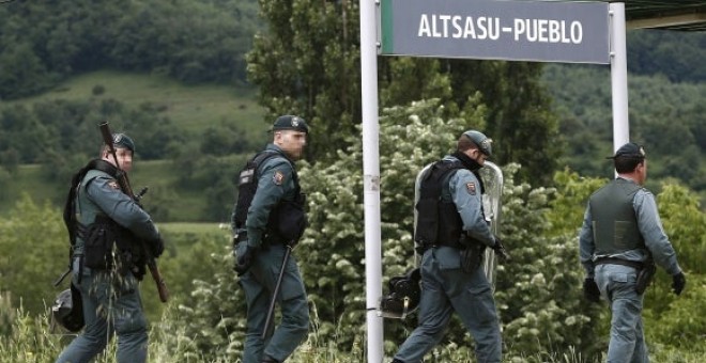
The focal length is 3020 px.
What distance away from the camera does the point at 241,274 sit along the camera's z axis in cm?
1889

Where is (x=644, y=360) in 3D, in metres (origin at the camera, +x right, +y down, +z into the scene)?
(1.95, 1.20, 20.14)

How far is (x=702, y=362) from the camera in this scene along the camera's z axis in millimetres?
24484

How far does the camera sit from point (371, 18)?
19297 mm

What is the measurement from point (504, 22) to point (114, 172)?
3.37 m

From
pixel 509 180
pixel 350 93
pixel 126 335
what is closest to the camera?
pixel 126 335

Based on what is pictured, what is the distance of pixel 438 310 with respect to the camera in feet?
63.9

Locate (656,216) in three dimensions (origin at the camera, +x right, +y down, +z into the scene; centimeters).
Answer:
(193, 22, 1923)

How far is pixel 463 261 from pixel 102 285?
7.70ft

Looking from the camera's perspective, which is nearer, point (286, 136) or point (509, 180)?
point (286, 136)

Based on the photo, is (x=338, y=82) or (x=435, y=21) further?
(x=338, y=82)

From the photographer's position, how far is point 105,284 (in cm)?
1814

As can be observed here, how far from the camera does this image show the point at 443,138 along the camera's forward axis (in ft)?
147

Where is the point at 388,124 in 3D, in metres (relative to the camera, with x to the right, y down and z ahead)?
(0.57, -0.90, 47.66)

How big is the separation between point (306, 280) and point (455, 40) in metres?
22.2

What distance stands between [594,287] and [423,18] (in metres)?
2.30

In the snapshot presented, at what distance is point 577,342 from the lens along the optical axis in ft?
155

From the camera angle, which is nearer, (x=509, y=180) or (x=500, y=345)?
(x=500, y=345)

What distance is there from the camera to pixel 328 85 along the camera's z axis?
79.0 meters

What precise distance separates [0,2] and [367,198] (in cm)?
440

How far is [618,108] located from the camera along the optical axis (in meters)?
21.9

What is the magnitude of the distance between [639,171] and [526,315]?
2447 centimetres

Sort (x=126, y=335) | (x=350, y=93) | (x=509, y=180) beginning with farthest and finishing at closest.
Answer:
(x=350, y=93)
(x=509, y=180)
(x=126, y=335)
